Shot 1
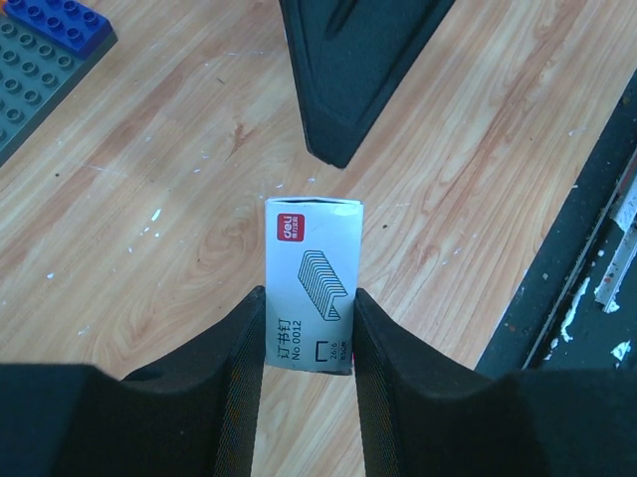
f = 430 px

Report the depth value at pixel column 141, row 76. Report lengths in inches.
11.6 inches
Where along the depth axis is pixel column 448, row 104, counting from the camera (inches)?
12.0 inches
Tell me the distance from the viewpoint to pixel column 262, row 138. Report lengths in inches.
11.3 inches
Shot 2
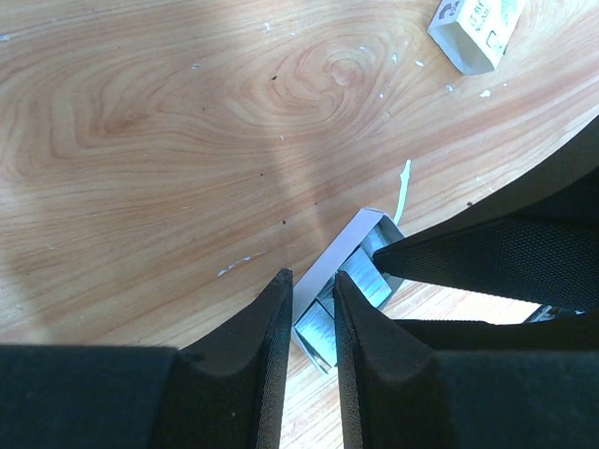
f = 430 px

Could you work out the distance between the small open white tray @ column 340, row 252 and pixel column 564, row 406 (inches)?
5.0 inches
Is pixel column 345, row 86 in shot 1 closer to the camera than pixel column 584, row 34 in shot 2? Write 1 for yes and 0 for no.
1
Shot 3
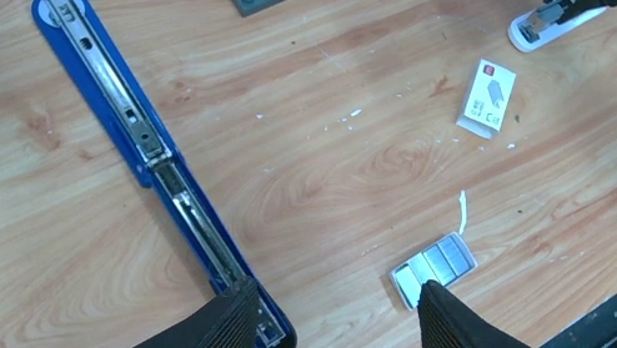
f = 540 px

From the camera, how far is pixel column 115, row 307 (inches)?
12.9 inches
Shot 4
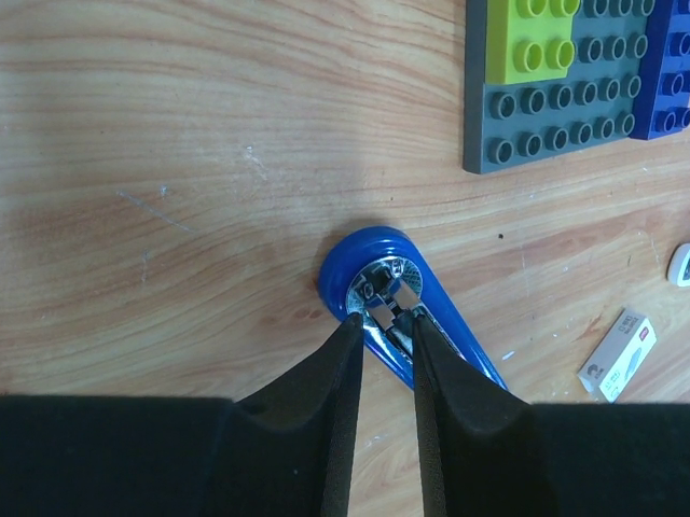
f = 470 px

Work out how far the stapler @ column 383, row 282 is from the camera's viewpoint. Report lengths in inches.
6.1 inches
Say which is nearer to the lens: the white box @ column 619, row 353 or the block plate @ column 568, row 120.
the block plate
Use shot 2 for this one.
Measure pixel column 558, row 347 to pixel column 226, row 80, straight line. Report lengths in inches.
4.4 inches
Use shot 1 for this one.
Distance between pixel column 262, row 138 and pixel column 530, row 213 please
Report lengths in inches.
7.2 inches
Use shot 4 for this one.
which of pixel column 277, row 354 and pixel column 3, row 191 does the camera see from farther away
pixel column 277, row 354
